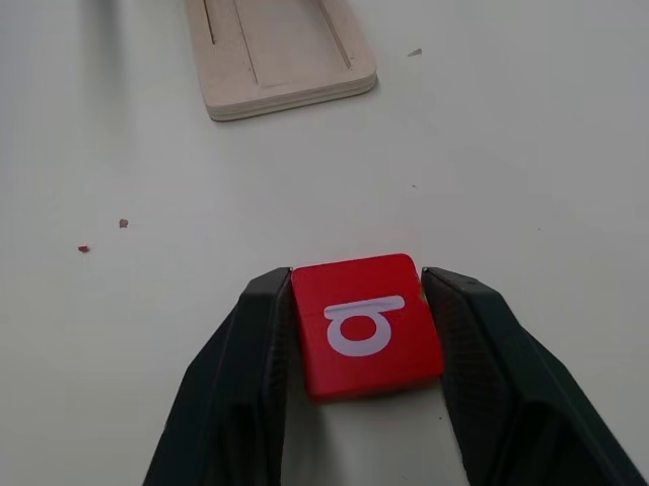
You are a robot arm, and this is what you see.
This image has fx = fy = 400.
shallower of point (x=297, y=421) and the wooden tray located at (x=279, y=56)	point (x=297, y=421)
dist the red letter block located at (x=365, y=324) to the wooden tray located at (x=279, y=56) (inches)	4
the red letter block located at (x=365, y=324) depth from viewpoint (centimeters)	9
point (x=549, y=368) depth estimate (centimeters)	6
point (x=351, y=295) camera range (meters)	0.09
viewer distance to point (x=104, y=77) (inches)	6
